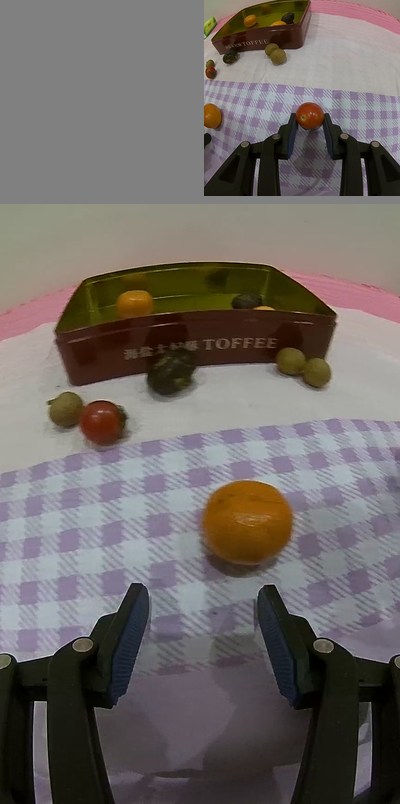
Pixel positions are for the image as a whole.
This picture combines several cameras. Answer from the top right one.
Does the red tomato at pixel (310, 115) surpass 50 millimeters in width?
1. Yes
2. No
2
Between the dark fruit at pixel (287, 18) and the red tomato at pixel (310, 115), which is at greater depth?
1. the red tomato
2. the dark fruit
2
